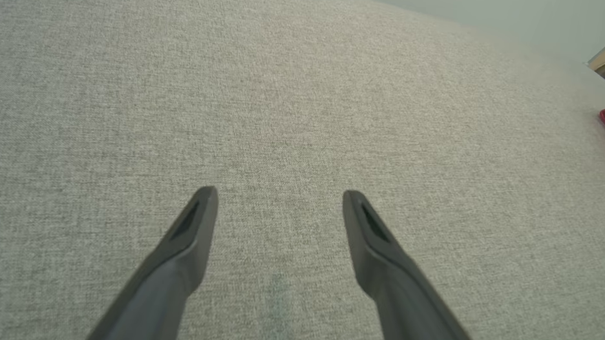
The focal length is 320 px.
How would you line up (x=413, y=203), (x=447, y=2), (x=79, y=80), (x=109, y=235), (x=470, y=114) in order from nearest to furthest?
(x=109, y=235) → (x=79, y=80) → (x=413, y=203) → (x=470, y=114) → (x=447, y=2)

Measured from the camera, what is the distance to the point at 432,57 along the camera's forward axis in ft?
1.02

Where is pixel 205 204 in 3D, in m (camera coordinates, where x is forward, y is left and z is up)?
(0.096, 0.030, -0.011)

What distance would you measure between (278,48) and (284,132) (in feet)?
0.27

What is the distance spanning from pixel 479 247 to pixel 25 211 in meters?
0.23

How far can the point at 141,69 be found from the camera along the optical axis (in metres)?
0.17

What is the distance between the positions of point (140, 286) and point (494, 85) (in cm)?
35.4

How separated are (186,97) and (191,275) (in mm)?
120

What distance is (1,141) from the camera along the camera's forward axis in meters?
0.12

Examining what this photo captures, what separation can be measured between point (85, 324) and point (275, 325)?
7.0cm

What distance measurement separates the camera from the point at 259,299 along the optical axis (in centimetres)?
12.9

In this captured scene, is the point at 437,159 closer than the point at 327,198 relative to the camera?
No

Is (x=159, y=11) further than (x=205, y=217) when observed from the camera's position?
Yes

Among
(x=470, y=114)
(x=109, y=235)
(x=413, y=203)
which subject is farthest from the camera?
(x=470, y=114)

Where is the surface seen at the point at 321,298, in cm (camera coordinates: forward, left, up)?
(14.0, -0.8, -5.7)

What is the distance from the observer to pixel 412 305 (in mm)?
71

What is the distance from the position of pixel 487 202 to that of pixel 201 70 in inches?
7.86

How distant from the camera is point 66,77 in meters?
0.15

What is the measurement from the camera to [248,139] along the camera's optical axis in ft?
0.56

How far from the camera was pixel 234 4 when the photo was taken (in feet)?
0.82

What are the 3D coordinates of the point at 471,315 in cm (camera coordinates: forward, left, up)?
(16.5, -8.5, -7.4)

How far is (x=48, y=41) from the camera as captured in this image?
16.1 centimetres

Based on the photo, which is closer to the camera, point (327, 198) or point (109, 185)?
point (109, 185)
